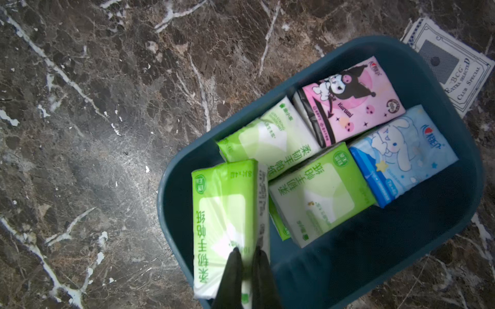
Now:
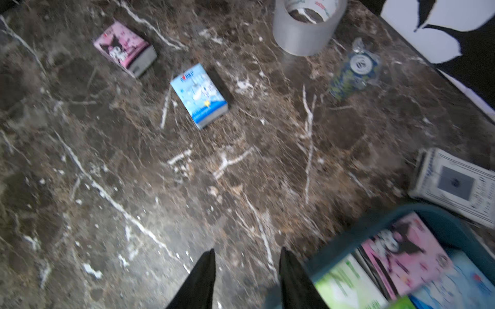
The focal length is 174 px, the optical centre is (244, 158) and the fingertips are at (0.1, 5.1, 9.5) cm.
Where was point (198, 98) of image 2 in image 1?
out of view
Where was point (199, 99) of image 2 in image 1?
out of view
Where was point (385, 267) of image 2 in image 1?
[325, 110]
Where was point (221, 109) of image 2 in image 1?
out of view
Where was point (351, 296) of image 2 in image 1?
[279, 138]
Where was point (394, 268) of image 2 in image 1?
[335, 112]
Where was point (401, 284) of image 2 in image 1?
[339, 128]
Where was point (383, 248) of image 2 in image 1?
[327, 90]
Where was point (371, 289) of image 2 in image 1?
[304, 133]
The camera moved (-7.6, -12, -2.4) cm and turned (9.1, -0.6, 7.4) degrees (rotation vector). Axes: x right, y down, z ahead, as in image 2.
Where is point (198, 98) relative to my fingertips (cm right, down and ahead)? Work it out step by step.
Same point in image 1: out of view, so can't triangulate
Estimated depth ≈ 24.7 cm
Right of the camera ≈ -6.6 cm
Down from the camera ≈ -8.0 cm
From the fingertips = (right, down, depth) - fingertips = (-6.6, -8.0, 24.7) - (0.1, 5.1, 9.5) = (-6.7, -13.1, 15.2) cm
Is that point where the fingertips would close? no
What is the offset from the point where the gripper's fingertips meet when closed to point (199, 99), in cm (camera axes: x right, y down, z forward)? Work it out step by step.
Same point in image 1: out of view, so can't triangulate
Estimated depth ≈ 24.7 cm
Right of the camera ≈ -6.4 cm
Down from the camera ≈ -7.8 cm
From the fingertips = (right, down, depth) - fingertips = (-6.4, -7.8, 24.7) - (0.1, 5.1, 9.5) = (-6.5, -12.9, 15.2) cm
Is that point where the fingertips would close? no
